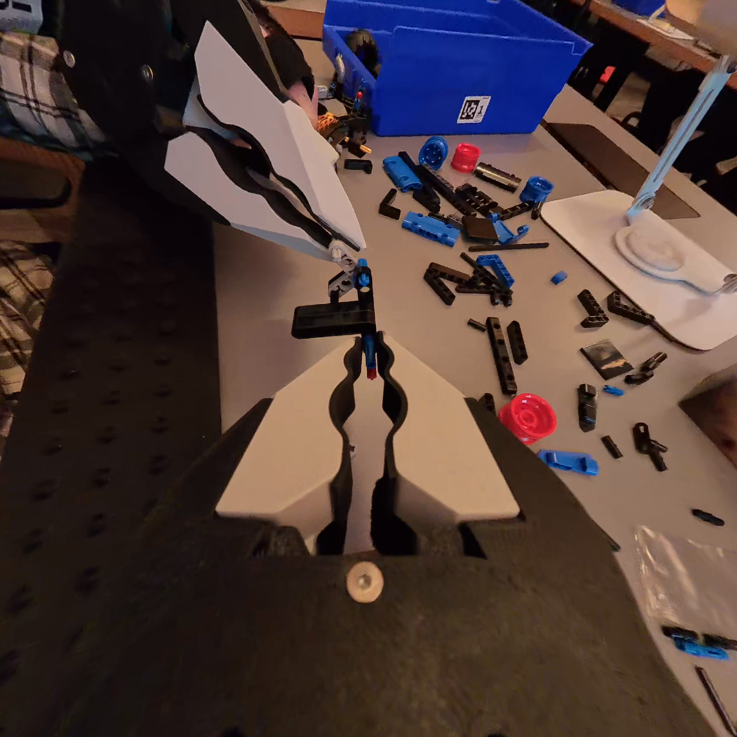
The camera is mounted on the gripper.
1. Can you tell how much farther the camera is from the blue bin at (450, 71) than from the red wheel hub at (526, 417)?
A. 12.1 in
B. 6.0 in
B.
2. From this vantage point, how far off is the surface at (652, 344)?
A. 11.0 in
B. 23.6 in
A.
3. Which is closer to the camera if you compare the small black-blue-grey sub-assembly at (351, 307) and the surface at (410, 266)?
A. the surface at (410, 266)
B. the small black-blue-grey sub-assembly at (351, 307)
B.
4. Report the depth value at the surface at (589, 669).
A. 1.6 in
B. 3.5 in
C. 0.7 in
A.
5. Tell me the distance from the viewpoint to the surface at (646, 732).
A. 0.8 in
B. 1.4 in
B.
